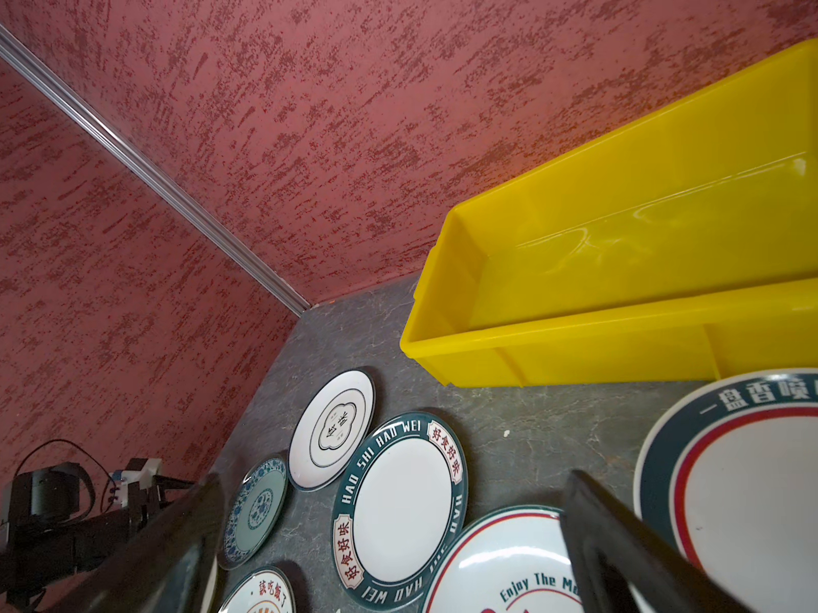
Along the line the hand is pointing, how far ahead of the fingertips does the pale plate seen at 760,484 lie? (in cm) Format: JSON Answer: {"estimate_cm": 8.2}
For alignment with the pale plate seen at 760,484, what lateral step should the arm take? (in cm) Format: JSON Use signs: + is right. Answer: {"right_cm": 23.0}
